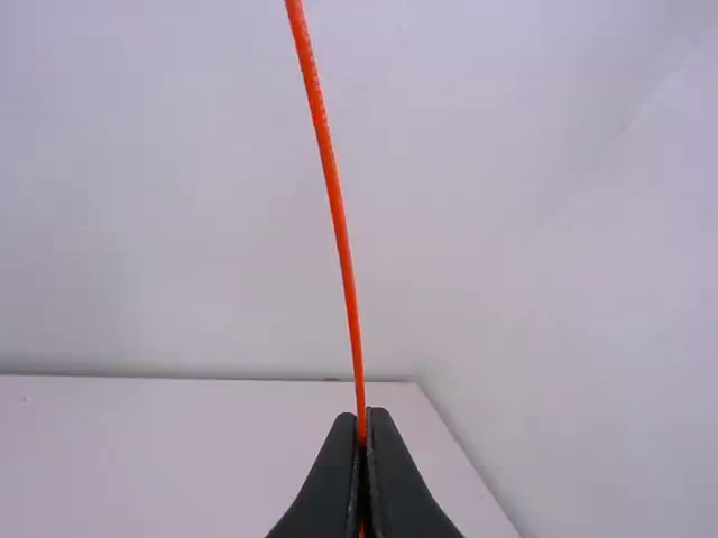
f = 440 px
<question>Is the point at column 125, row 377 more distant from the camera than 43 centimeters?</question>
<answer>yes</answer>
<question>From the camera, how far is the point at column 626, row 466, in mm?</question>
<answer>Around 650 millimeters.</answer>
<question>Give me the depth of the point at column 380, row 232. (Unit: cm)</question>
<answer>Its depth is about 63.8 centimeters.</answer>
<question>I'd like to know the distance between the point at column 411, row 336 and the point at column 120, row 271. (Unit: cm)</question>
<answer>Roughly 52.9 centimeters in a straight line.</answer>
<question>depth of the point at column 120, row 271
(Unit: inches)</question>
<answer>The camera is 19.0 inches from the point at column 120, row 271.</answer>
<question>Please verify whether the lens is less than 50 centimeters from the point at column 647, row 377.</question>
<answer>no</answer>
